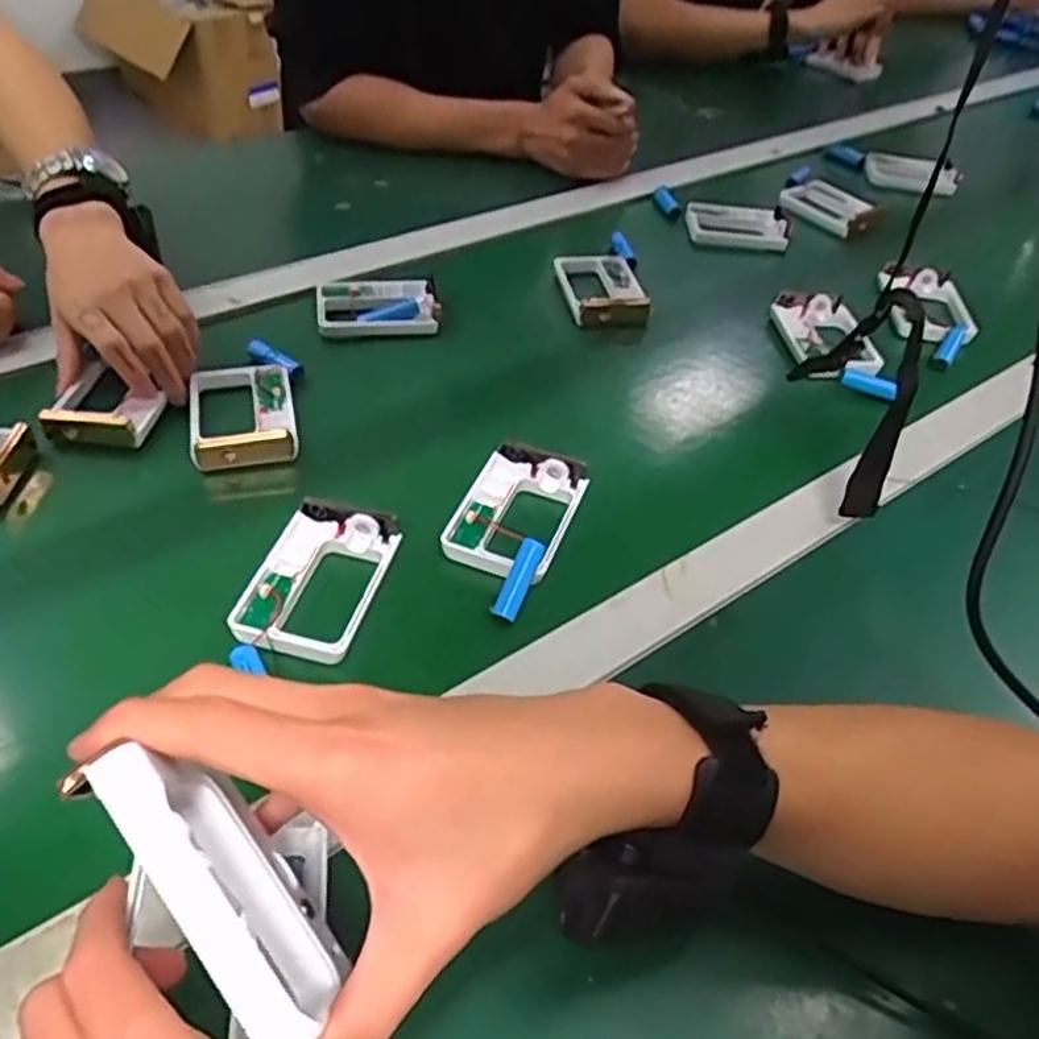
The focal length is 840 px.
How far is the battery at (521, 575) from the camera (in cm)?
47.8
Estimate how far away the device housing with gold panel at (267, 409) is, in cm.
57.9
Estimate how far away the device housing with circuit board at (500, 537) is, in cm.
52.3
